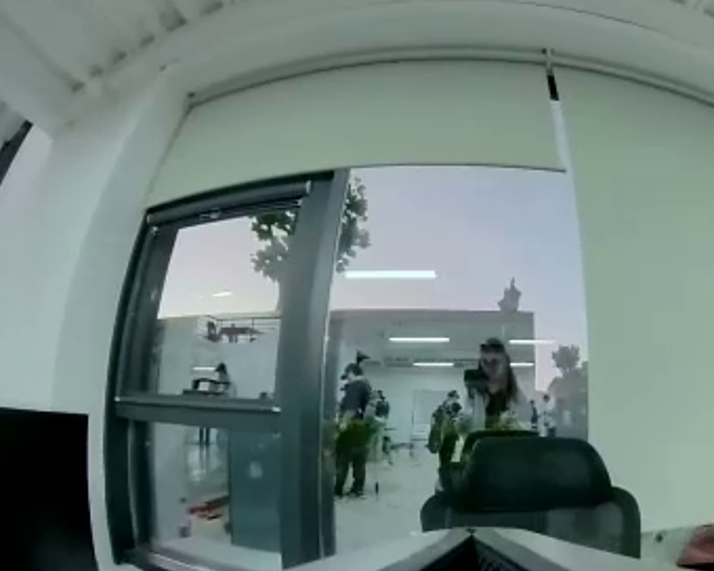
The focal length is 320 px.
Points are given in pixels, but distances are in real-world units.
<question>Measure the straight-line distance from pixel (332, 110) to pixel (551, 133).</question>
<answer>0.855 m.</answer>
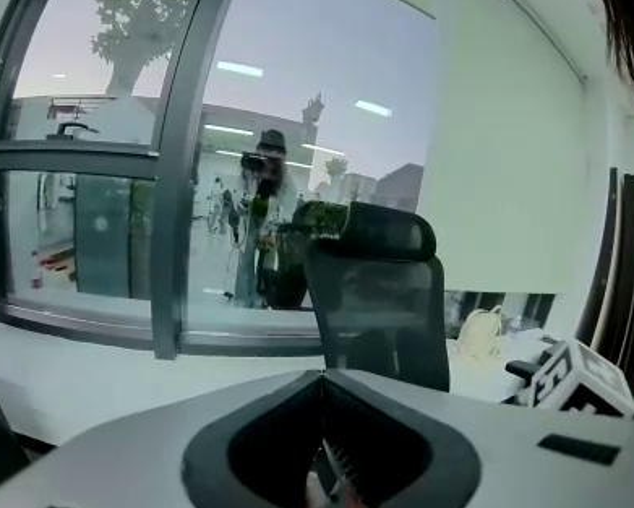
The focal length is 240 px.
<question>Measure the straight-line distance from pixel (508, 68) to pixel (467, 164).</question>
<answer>0.668 m.</answer>
